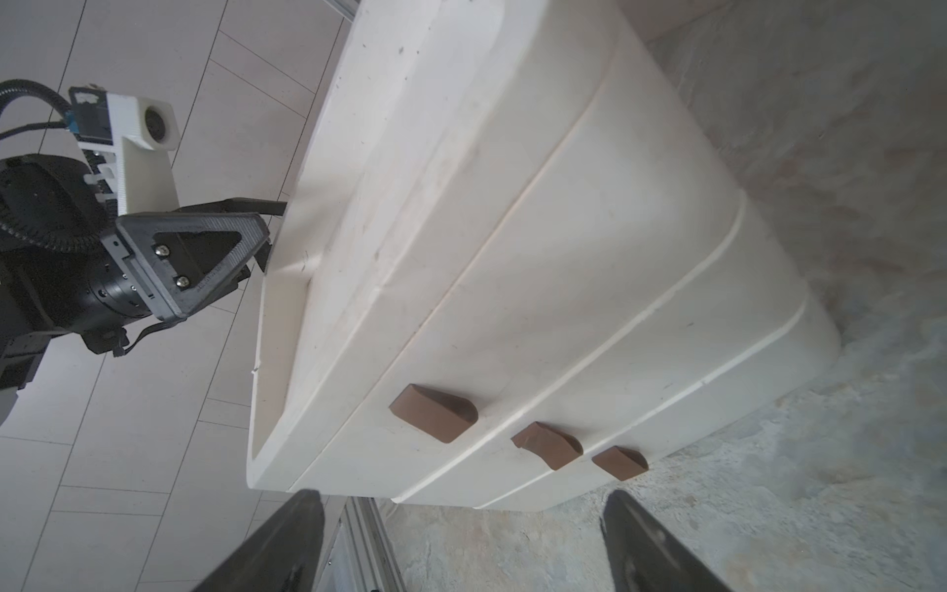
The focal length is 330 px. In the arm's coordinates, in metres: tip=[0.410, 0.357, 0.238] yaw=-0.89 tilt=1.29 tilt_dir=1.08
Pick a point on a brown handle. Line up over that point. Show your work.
Brown handle: at (544, 440)
Spot straight below the gripper: (748, 540)
Offset right in the picture ~ -0.035 m
Offset up in the picture ~ 0.038 m
Picture right, in the arm's axes = (cos(yaw), sin(yaw)) = (cos(-0.89), sin(-0.89)) = (0.629, -0.777)
Picture up, in the arm's axes = (-sin(yaw), cos(yaw)) = (0.777, 0.629)
Move = offset right * picture right + offset up * picture up = -0.035 * (0.629, -0.777) + 0.038 * (0.777, 0.629) = (0.008, 0.051) m
Target = tip + move = (0.410, 0.357) + (0.008, 0.051) = (0.418, 0.408) m
Distance to move = sqrt(0.008**2 + 0.051**2) = 0.052 m
Lined up before moving (within 0.02 m)? 0.052 >= 0.02, so no
